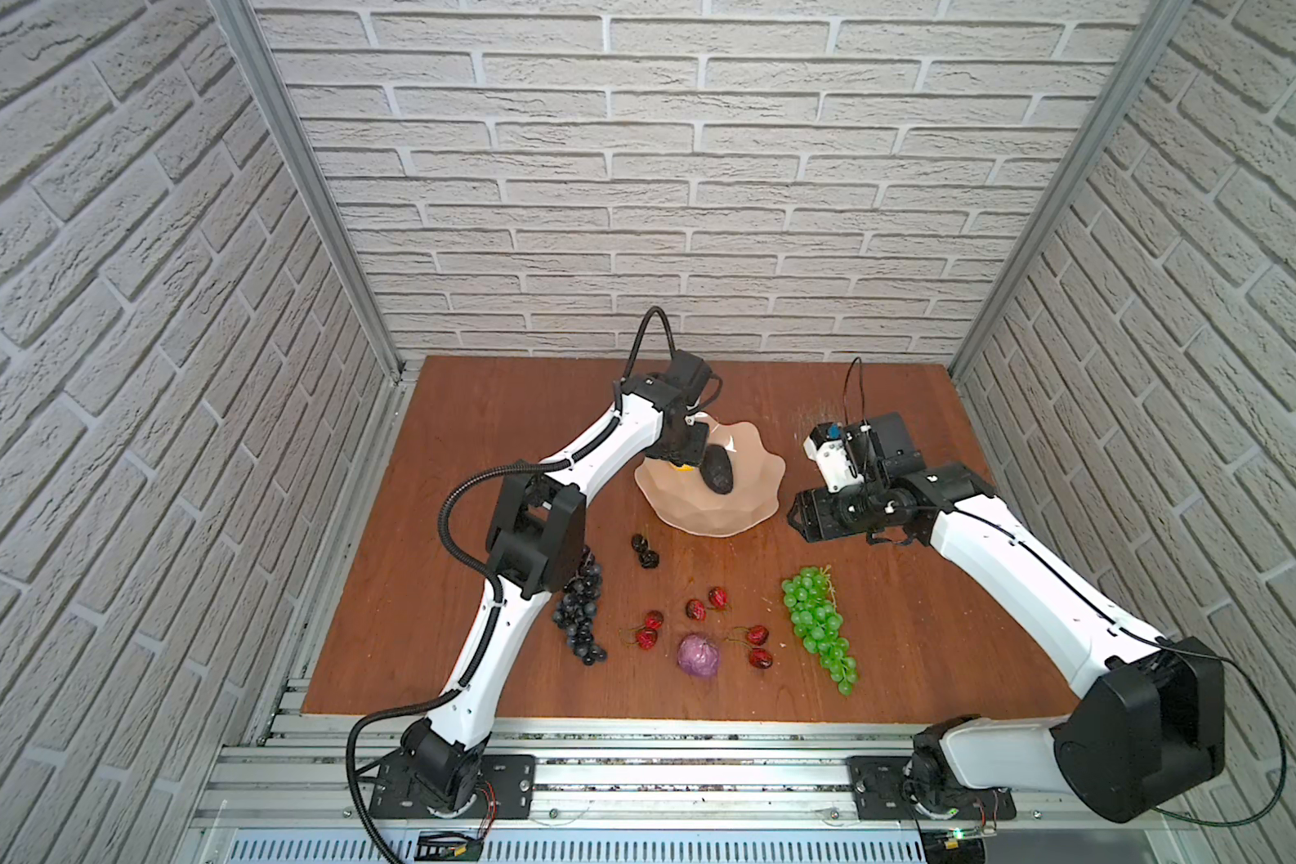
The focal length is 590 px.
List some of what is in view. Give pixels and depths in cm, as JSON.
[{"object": "green grape bunch", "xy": [811, 595], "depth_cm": 88.4}, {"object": "purple fake fig", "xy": [699, 656], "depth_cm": 81.8}, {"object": "black cherry pair", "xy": [647, 559], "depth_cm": 94.1}]
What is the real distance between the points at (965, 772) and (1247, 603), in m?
0.38
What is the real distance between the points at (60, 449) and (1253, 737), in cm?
127.5
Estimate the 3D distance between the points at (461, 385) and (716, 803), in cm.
87.2
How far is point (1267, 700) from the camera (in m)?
0.65
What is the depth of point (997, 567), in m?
0.52
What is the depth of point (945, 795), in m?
0.69
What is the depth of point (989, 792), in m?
0.75
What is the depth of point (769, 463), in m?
1.03
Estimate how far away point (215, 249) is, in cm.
75.1
